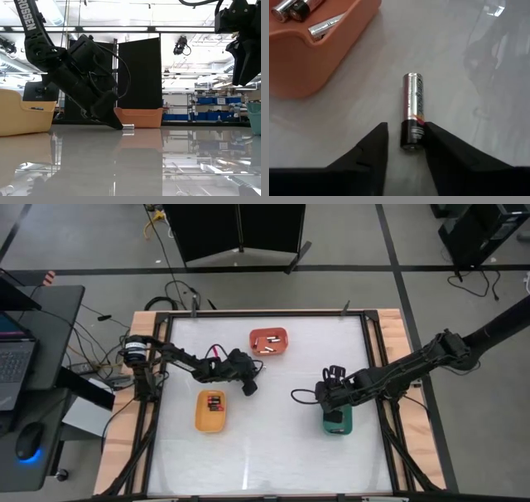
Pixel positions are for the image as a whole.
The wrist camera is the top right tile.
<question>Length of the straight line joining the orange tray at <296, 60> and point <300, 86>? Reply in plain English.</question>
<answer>The distance of the orange tray at <296, 60> from point <300, 86> is about 2.2 centimeters.</answer>
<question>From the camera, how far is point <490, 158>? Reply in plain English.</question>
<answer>The distance between the lens and point <490, 158> is 6.4 centimeters.</answer>
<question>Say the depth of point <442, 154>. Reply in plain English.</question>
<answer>The camera is separated from point <442, 154> by 7.6 centimeters.</answer>
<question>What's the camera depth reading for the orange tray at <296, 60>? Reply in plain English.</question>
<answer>Along the camera's viewing axis, the orange tray at <296, 60> is 9.1 centimeters out.</answer>
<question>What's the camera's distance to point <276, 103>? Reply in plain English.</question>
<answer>In this image, the depth of point <276, 103> is roughly 11.6 centimeters.</answer>
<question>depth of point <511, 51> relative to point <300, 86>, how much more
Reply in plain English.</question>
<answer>The front-to-back separation from point <300, 86> back to point <511, 51> is 4.4 centimeters.</answer>
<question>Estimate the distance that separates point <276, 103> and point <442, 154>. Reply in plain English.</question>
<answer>The straight-line distance between point <276, 103> and point <442, 154> is 11.2 centimeters.</answer>
